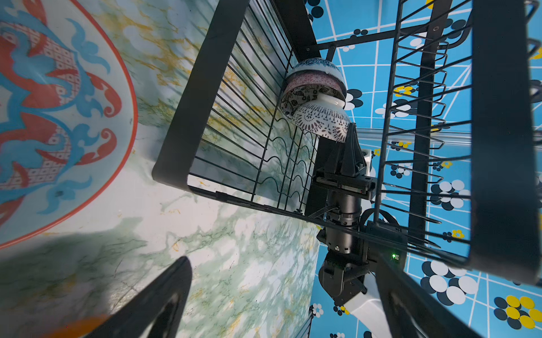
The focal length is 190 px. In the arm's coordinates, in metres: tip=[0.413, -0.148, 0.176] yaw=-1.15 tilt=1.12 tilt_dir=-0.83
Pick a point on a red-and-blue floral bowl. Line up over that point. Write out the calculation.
Red-and-blue floral bowl: at (58, 102)
Spot straight below the gripper: (118, 205)
Offset right in the image ≈ -0.028 m
Offset up in the image ≈ 0.079 m
Image right, in the arm's axes = (cos(yaw), sin(yaw)) = (cos(-1.15), sin(-1.15)) = (0.408, -0.913)
Image up, in the arm's axes = (-sin(yaw), cos(yaw)) = (0.913, 0.408)
Move = offset right × image right + offset up × image up = -0.028 × (0.408, -0.913) + 0.079 × (0.913, 0.408) = (0.061, 0.058) m
Target = tip + move = (0.413, -0.148) + (0.061, 0.058) = (0.474, -0.090) m
Distance to move = √(0.061² + 0.058²) = 0.084 m
Lined up to begin with (within 0.02 m)? 0.084 ≥ 0.02, so no
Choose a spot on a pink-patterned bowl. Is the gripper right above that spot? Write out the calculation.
Pink-patterned bowl: at (313, 81)
Spot straight below the gripper: (118, 205)
Offset right in the image ≈ 0.241 m
Offset up in the image ≈ 0.127 m
Image right, in the arm's axes = (cos(yaw), sin(yaw)) = (cos(-1.15), sin(-1.15)) = (0.408, -0.913)
Image up, in the arm's axes = (-sin(yaw), cos(yaw)) = (0.913, 0.408)
Move = offset right × image right + offset up × image up = 0.241 × (0.408, -0.913) + 0.127 × (0.913, 0.408) = (0.214, -0.168) m
Target = tip + move = (0.413, -0.148) + (0.214, -0.168) = (0.627, -0.316) m
Distance to move = √(0.214² + (-0.168)²) = 0.272 m
Lined up (within 0.02 m)? 0.272 ≥ 0.02, so no
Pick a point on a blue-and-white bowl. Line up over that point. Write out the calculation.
Blue-and-white bowl: at (316, 65)
Spot straight below the gripper: (118, 205)
Offset right in the image ≈ 0.257 m
Offset up in the image ≈ 0.153 m
Image right, in the arm's axes = (cos(yaw), sin(yaw)) = (cos(-1.15), sin(-1.15)) = (0.408, -0.913)
Image up, in the arm's axes = (-sin(yaw), cos(yaw)) = (0.913, 0.408)
Move = offset right × image right + offset up × image up = 0.257 × (0.408, -0.913) + 0.153 × (0.913, 0.408) = (0.245, -0.172) m
Target = tip + move = (0.413, -0.148) + (0.245, -0.172) = (0.658, -0.320) m
Distance to move = √(0.245² + (-0.172)²) = 0.299 m
Lined up to begin with (within 0.02 m)? 0.299 ≥ 0.02, so no
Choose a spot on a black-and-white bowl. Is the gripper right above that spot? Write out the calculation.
Black-and-white bowl: at (323, 122)
Spot straight below the gripper: (118, 205)
Offset right in the image ≈ 0.232 m
Offset up in the image ≈ 0.065 m
Image right, in the arm's axes = (cos(yaw), sin(yaw)) = (cos(-1.15), sin(-1.15)) = (0.408, -0.913)
Image up, in the arm's axes = (-sin(yaw), cos(yaw)) = (0.913, 0.408)
Move = offset right × image right + offset up × image up = 0.232 × (0.408, -0.913) + 0.065 × (0.913, 0.408) = (0.154, -0.185) m
Target = tip + move = (0.413, -0.148) + (0.154, -0.185) = (0.567, -0.333) m
Distance to move = √(0.154² + (-0.185)²) = 0.241 m
Lined up (within 0.02 m)? 0.241 ≥ 0.02, so no
